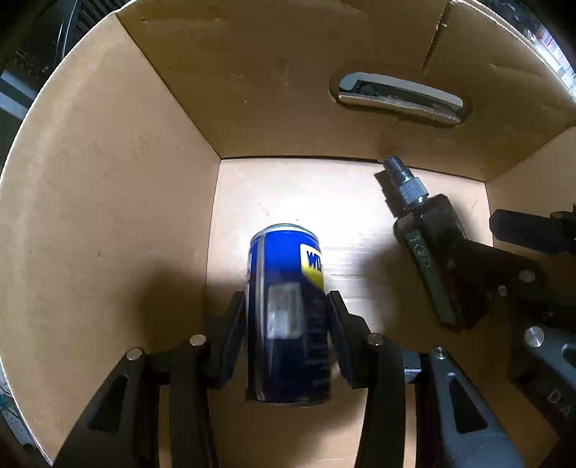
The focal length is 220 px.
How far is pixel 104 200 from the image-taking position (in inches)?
2.86

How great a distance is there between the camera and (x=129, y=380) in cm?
4.8

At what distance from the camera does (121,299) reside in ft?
0.274

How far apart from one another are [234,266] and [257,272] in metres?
0.086

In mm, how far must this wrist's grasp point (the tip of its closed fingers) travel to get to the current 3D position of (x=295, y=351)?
45

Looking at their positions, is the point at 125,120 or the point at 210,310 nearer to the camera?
the point at 125,120

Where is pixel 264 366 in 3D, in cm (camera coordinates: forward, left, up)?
(8.6, 1.0, -5.4)

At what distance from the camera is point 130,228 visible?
9.2 centimetres

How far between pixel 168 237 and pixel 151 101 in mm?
86

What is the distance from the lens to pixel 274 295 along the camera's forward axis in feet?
0.319

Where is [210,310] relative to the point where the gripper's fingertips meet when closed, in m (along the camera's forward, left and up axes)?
(0.050, 0.067, -0.025)

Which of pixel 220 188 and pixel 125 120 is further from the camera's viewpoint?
pixel 220 188

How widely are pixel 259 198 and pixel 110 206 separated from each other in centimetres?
12.9

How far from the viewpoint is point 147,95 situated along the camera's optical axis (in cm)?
8.5

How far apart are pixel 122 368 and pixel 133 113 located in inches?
4.52

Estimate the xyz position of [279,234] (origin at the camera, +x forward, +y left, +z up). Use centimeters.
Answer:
(11.2, 0.4, 0.4)

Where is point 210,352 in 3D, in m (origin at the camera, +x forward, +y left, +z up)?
(0.069, 0.027, -0.040)

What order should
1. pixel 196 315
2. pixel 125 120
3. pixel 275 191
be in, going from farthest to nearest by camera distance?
pixel 275 191, pixel 196 315, pixel 125 120

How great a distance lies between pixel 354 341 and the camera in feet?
0.251

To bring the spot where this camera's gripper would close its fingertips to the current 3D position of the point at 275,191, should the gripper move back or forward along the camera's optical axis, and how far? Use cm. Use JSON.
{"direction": "forward", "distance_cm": 6.0}

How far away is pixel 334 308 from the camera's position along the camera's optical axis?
0.100 metres

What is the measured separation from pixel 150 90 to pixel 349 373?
0.166 metres

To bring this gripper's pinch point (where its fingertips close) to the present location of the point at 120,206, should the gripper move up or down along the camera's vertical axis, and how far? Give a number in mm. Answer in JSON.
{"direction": "up", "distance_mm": 52}

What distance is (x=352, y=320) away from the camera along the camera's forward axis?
0.292 feet

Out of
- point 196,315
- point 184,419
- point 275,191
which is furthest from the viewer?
point 275,191

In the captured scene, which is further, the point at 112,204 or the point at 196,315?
the point at 196,315
